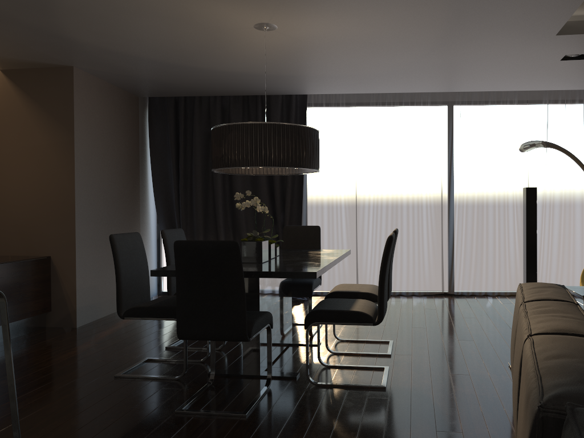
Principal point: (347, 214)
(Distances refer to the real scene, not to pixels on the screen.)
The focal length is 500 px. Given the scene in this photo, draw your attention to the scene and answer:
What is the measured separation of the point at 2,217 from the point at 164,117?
2.23m

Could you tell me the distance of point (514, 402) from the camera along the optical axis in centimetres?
207

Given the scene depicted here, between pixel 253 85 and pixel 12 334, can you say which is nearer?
pixel 12 334

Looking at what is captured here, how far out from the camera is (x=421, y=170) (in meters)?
6.45

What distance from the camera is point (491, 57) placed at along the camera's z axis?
15.0ft

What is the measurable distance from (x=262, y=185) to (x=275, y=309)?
2.83 metres

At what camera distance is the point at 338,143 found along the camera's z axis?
6.42m

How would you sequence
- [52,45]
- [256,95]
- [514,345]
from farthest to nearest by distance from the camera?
[256,95] → [52,45] → [514,345]

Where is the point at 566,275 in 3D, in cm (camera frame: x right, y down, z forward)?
(278, 78, 636)

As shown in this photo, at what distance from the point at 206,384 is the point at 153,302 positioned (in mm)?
705

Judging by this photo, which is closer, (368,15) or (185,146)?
(368,15)

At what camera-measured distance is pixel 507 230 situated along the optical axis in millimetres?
6425

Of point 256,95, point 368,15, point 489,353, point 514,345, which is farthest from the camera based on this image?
point 256,95

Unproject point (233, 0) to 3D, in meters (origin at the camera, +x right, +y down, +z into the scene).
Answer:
(-0.74, -1.40, 3.29)

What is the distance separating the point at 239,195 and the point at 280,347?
1.25 meters

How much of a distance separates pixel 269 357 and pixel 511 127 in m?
4.52

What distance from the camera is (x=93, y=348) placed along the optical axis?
4.10 meters

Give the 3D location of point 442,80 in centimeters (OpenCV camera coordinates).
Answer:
(102, -143, 540)

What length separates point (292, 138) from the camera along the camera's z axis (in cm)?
346

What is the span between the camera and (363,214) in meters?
6.50

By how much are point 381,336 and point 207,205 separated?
3.06 meters

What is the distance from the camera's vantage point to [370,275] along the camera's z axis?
21.3 feet

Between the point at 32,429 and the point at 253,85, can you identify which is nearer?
the point at 32,429
